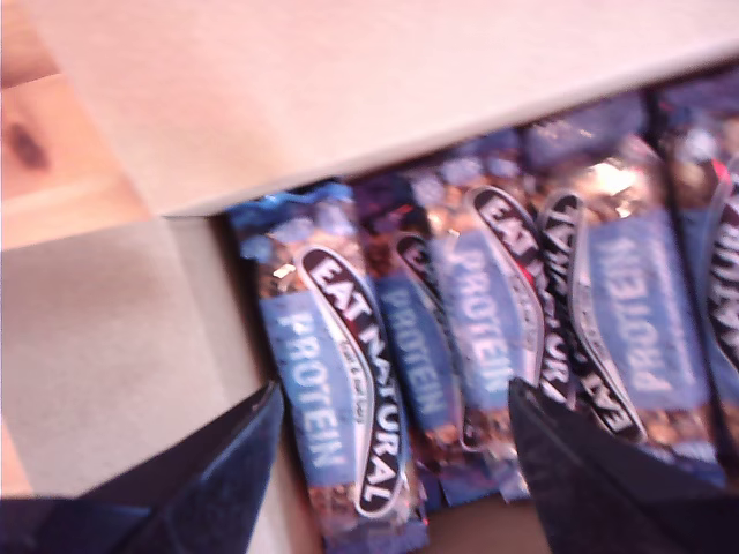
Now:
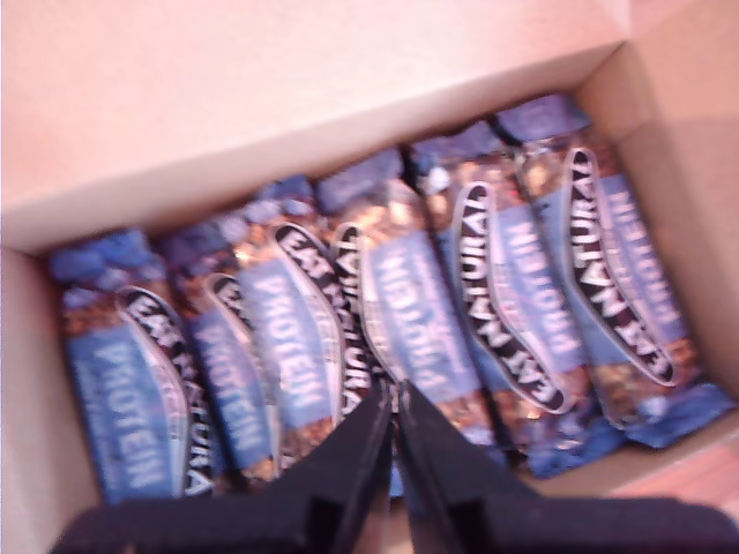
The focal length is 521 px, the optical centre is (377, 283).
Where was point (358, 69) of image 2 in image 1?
[640, 16]
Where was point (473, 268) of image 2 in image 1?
[731, 265]
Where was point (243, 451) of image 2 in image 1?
[427, 415]
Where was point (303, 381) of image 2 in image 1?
[496, 365]
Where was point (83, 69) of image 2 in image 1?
[298, 41]
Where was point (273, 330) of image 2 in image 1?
[466, 308]
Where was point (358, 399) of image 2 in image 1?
[555, 392]
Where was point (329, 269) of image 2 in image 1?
[535, 244]
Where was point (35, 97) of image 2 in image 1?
[243, 77]
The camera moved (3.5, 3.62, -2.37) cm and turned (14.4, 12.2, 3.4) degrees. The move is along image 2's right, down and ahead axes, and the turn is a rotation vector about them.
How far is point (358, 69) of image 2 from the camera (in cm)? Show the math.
Match in image 1: (640, 16)
Lens distortion: small
With the camera's turn undone = (640, 16) rotated by (-14.4, -12.2, -3.4) degrees = (486, 169)
Shift in x = 486 − 358 = 128 px
Pixels from centre = 486 − 377 = 109 px
Depth = (focal length × move right − pixels from centre × move ahead) ÷ shift = (521 × 3.5 − 109 × (-2.37)) ÷ 128 = (1823.5 − (-258.33)) ÷ 128 = 2081.83 ÷ 128 = 16.3 cm
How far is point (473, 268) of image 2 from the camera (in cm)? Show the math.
Match in image 1: (731, 265)
Lens distortion: small
With the camera's turn undone = (731, 265) rotated by (-14.4, -12.2, -3.4) degrees = (594, 377)
Shift in x = 594 − 473 = 121 px
Pixels from centre = 594 − 377 = 217 px
Depth = (focal length × move right − pixels from centre × move ahead) ÷ shift = (521 × 3.5 − 217 × (-2.37)) ÷ 121 = (1823.5 − (-514.29)) ÷ 121 = 2337.79 ÷ 121 = 19.3 cm
